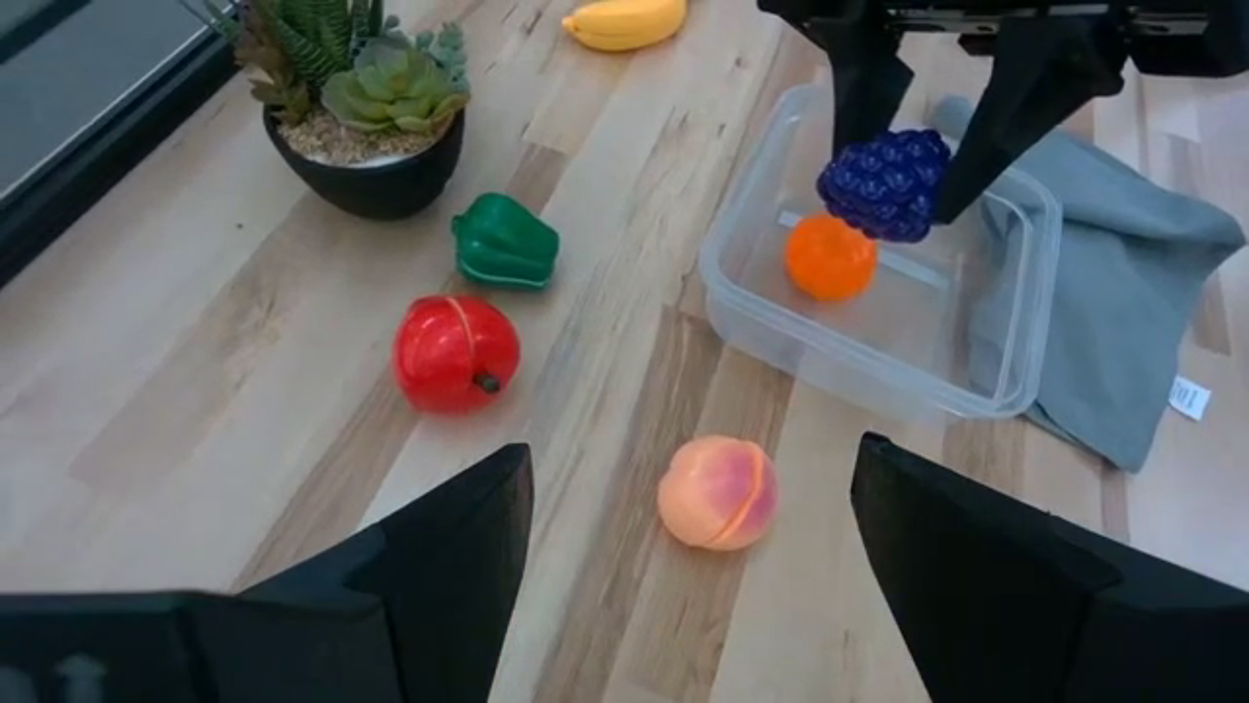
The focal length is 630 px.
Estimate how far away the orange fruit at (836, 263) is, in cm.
35.0
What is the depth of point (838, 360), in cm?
29.3
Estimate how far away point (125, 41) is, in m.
1.584
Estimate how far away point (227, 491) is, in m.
0.288
